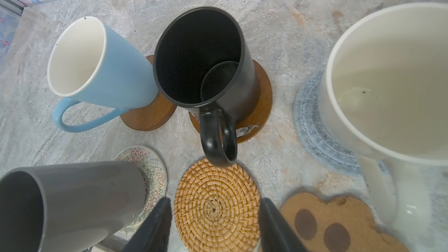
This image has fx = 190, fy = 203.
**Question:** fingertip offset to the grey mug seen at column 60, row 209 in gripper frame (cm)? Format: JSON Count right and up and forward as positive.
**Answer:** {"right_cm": -11.7, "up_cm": -5.0, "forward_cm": 3.5}

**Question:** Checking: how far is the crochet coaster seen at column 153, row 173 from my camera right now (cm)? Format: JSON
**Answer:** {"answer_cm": 25.4}

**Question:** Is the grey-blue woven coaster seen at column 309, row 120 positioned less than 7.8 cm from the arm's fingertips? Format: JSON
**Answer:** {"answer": false}

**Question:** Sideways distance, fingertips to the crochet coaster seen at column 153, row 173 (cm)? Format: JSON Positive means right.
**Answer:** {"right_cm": -7.9}

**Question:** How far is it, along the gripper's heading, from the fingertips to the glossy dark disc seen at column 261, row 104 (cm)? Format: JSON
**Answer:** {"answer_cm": 13.2}

